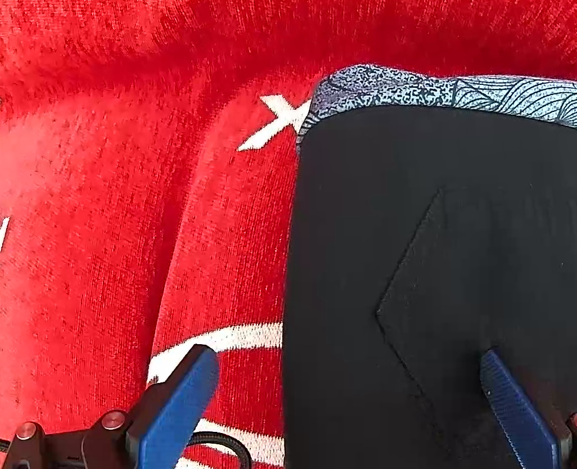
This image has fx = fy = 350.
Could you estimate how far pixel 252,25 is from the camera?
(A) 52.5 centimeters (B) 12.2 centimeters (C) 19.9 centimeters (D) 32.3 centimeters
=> (C)
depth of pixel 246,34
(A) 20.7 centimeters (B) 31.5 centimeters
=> (A)
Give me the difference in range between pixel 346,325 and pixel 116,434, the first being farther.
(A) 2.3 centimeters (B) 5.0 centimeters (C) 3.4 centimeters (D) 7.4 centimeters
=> (B)
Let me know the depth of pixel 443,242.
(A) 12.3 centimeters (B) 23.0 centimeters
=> (A)
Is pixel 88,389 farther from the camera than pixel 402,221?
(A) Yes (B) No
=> (A)
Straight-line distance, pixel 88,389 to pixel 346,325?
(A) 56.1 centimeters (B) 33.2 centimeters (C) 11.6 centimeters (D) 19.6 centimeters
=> (D)
